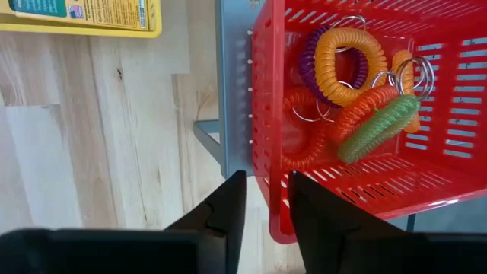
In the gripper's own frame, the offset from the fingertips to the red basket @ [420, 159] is 0.138 m to the right, 0.033 m down and 0.091 m forward.
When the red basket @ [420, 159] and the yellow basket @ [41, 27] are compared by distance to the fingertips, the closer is the red basket.
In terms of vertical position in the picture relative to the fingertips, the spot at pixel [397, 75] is further up.
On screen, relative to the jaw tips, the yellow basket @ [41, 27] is higher.
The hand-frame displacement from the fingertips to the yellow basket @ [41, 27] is 0.162 m to the left, 0.070 m up and 0.106 m forward.
